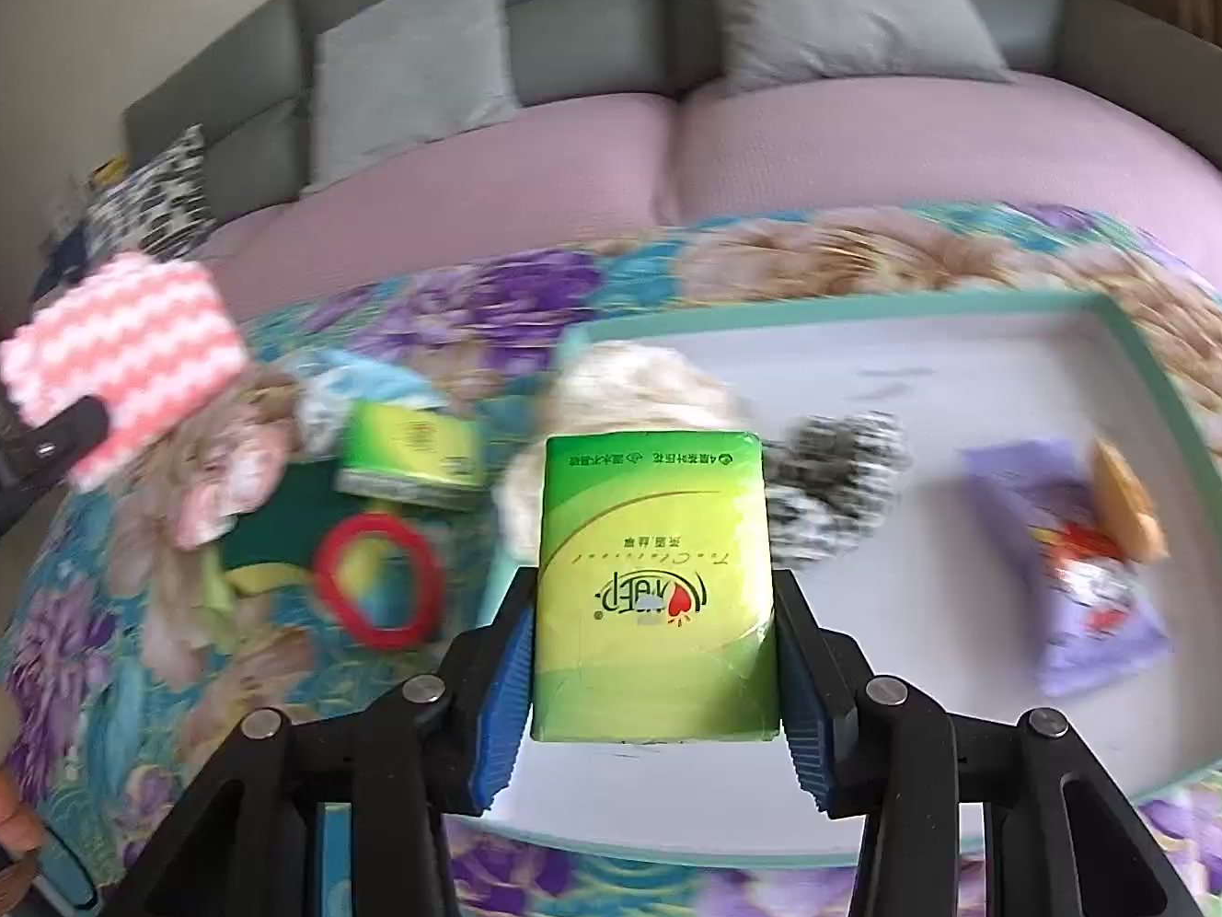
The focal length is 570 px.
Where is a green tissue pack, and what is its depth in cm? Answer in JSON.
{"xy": [655, 642], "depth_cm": 9.6}
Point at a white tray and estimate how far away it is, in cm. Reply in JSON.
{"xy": [977, 367], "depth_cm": 24.3}
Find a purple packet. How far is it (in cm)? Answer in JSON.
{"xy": [1100, 625], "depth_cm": 13.8}
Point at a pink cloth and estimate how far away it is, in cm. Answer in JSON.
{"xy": [834, 143], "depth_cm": 47.1}
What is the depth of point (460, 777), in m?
0.064
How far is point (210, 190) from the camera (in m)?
0.935
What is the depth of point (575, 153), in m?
0.584
